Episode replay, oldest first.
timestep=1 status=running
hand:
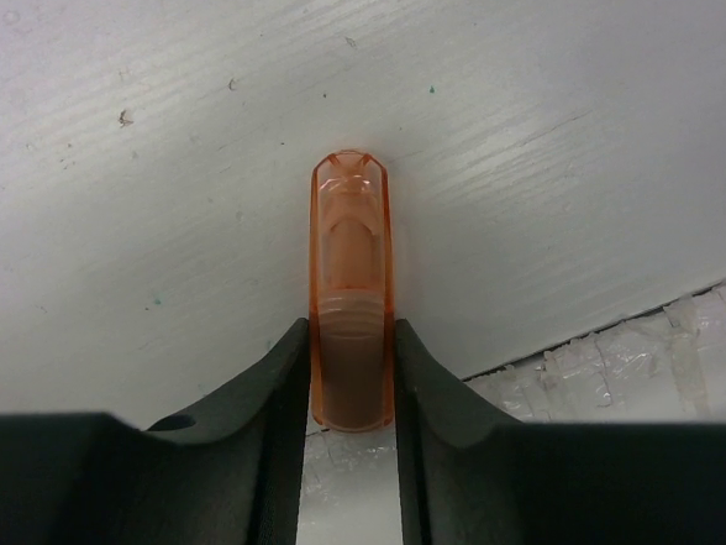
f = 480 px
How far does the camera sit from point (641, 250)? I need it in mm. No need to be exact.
Roughly 138mm.
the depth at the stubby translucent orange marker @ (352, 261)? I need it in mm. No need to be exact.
Roughly 133mm.
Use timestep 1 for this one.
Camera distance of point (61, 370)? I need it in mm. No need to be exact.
Roughly 161mm.
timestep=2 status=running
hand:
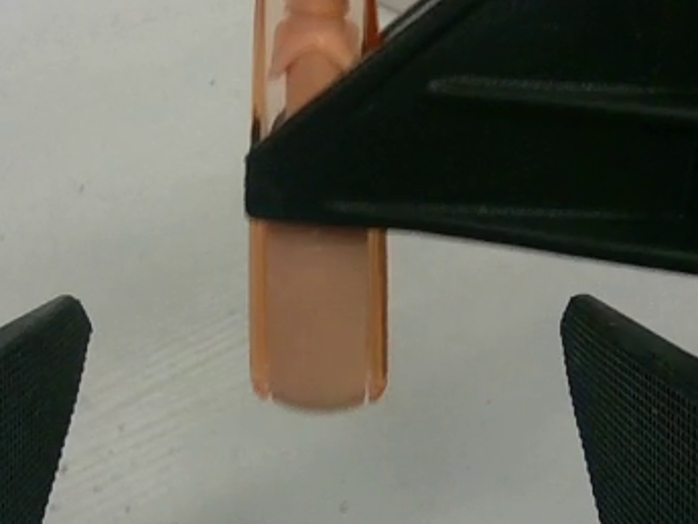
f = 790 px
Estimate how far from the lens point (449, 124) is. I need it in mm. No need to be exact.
Roughly 124mm.
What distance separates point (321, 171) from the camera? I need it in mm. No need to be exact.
Roughly 129mm.
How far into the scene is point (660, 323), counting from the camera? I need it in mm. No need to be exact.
Roughly 449mm.
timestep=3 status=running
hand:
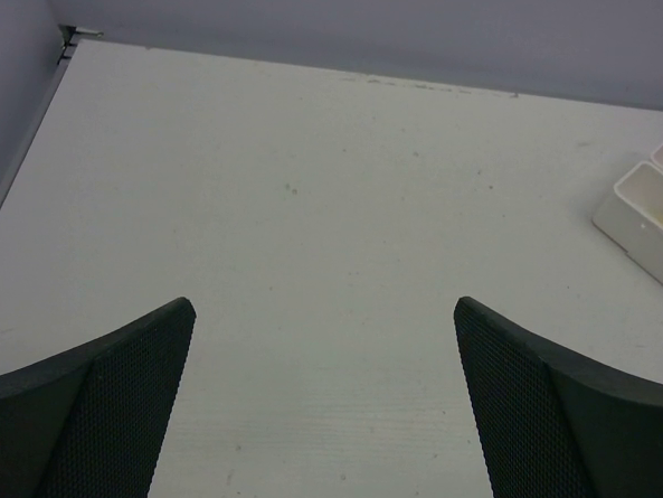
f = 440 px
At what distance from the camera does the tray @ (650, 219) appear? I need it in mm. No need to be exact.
Roughly 495mm.
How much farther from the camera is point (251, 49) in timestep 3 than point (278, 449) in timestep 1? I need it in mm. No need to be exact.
583mm.
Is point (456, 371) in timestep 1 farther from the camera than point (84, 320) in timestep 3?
No.
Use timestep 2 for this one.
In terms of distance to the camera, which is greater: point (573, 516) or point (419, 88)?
Point (573, 516).
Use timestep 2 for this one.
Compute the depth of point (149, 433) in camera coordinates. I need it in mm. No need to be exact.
Roughly 353mm.
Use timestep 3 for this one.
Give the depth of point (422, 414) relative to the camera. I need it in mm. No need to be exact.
Roughly 402mm.
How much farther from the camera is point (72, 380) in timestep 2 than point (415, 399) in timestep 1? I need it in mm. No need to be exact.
59mm.
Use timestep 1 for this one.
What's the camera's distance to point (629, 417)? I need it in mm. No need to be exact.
Roughly 151mm.
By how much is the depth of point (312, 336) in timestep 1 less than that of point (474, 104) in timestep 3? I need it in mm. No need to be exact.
520mm.
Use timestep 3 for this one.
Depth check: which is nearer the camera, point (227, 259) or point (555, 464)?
Point (555, 464).
